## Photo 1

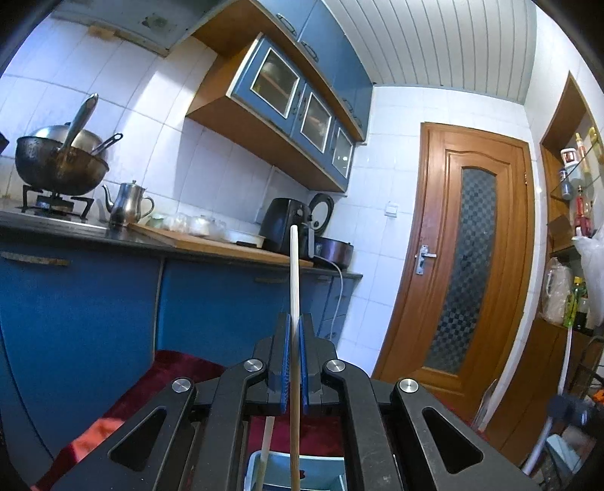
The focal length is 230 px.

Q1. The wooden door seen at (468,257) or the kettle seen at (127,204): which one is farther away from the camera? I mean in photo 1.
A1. wooden door

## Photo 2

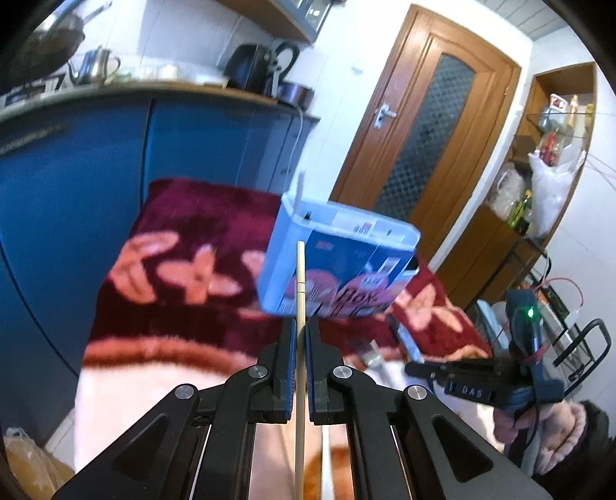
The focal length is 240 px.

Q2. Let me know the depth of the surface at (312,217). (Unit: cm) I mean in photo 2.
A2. 25.9

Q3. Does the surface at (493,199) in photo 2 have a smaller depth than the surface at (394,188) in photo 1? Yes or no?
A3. Yes.

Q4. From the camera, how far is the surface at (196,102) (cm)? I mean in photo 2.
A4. 46.0

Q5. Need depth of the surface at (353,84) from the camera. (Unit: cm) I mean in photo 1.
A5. 120.8

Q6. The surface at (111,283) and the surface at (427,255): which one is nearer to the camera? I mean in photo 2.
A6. surface at (111,283)

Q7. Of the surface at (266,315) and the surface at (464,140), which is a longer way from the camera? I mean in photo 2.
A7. surface at (464,140)

